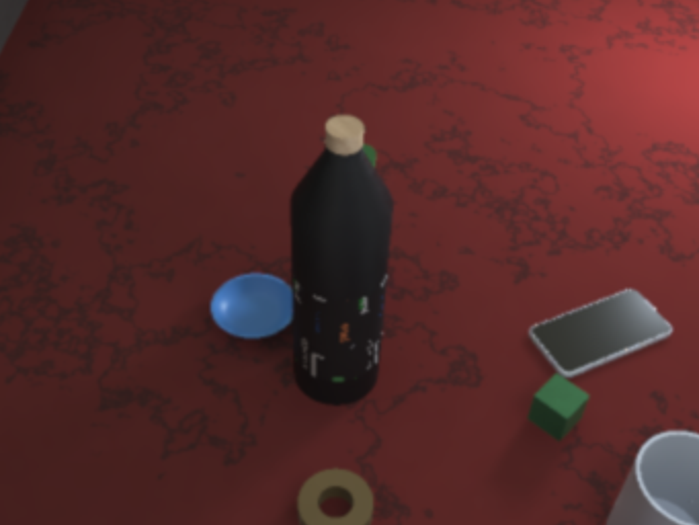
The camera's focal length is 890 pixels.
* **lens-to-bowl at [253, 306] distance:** 979 mm
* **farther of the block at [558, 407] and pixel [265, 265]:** pixel [265, 265]
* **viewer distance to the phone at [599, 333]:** 962 mm
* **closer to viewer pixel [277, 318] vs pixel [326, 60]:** pixel [277, 318]
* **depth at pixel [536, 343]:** 955 mm
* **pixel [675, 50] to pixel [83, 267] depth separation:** 373 mm
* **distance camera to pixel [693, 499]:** 800 mm
